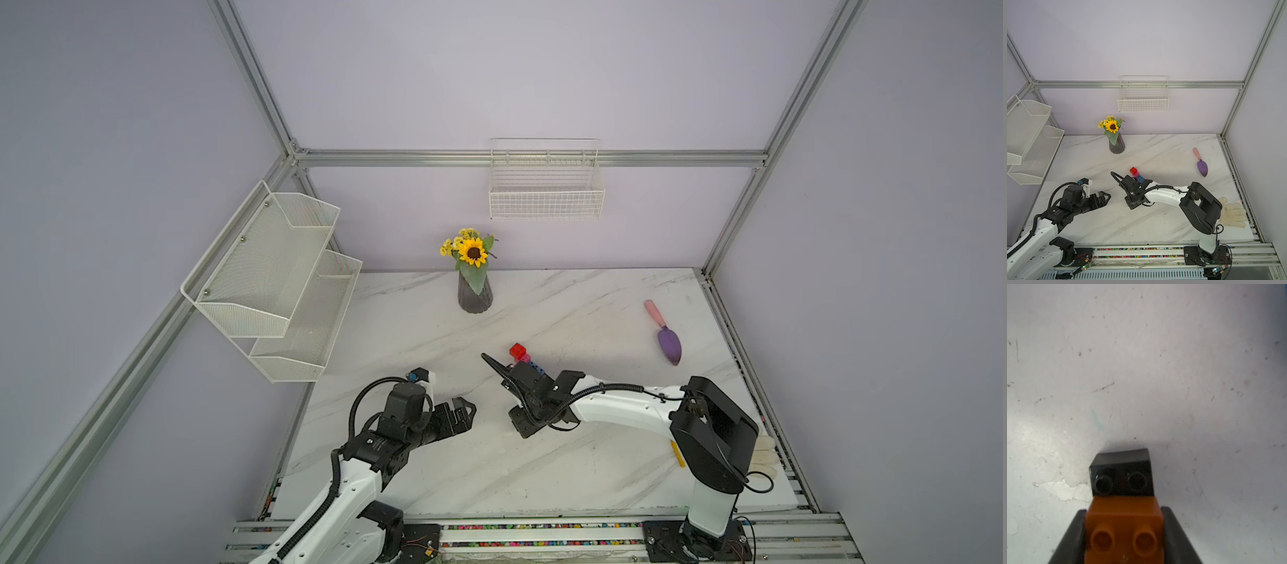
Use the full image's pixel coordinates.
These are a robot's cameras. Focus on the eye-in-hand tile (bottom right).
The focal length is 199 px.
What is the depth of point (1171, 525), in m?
0.079
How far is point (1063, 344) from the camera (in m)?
0.114
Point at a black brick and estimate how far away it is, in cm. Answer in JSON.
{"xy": [1122, 476], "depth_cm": 9.9}
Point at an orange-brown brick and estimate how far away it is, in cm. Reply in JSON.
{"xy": [1124, 542], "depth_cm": 8.0}
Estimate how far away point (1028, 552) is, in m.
0.129
